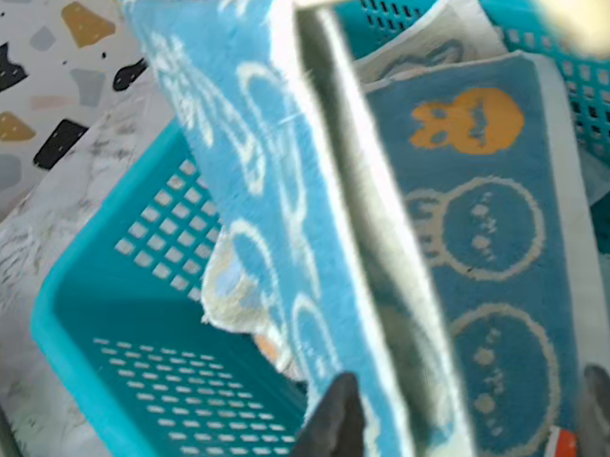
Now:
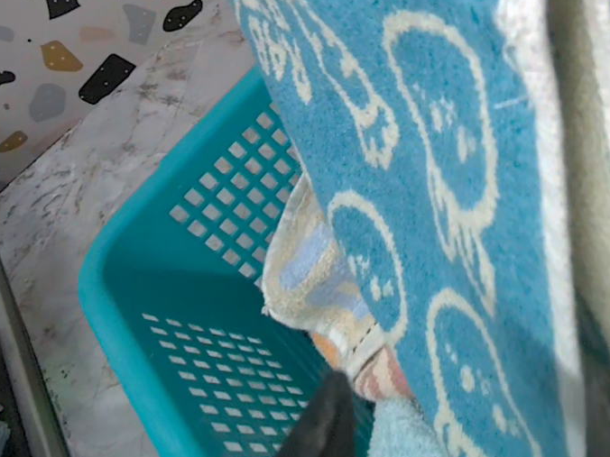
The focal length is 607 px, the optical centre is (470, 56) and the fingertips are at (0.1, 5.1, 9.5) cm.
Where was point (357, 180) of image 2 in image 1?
[244, 209]
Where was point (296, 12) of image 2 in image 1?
[189, 70]
